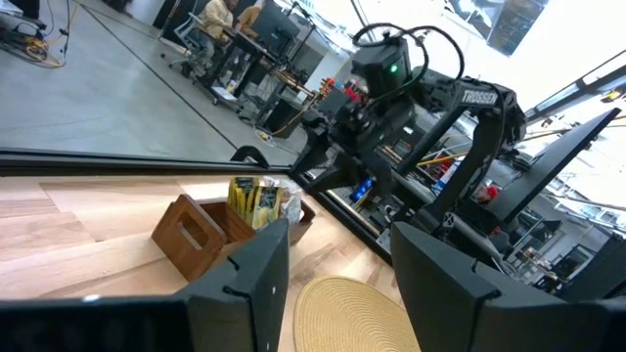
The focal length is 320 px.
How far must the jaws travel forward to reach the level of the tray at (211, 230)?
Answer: The tray at (211, 230): 8 in.
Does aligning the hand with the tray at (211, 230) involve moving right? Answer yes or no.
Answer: no
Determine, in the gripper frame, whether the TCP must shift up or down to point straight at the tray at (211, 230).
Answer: It's down.
